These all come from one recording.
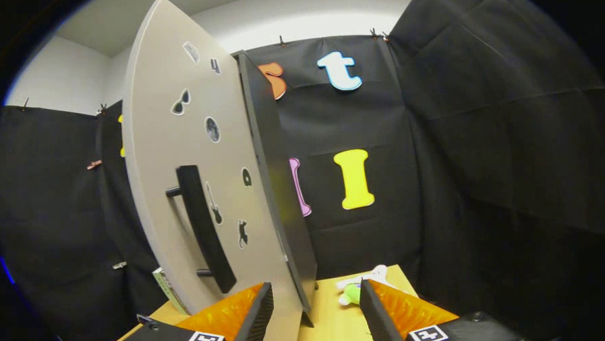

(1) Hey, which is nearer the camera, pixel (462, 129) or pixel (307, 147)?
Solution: Should be pixel (462, 129).
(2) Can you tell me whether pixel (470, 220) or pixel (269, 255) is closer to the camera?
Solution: That would be pixel (269, 255).
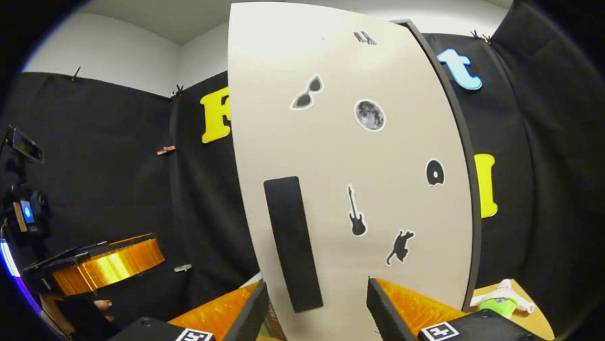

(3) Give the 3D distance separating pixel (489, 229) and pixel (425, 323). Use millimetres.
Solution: Around 913 mm, point to point.
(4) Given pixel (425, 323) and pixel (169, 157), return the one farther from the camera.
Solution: My answer is pixel (169, 157).
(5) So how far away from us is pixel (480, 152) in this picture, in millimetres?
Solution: It's about 650 mm away.
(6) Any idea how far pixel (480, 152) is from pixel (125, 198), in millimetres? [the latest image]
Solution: Around 1406 mm, point to point.
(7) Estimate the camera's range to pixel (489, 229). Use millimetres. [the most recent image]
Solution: The camera is 611 mm from pixel (489, 229).
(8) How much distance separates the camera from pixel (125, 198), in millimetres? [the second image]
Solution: The depth is 623 mm.
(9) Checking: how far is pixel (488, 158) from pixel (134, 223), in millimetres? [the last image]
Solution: approx 1430 mm
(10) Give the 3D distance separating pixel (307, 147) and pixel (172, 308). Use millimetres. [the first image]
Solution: Just about 958 mm.
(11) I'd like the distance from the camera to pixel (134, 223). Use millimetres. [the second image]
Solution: Pixel (134, 223) sits about 629 mm away.
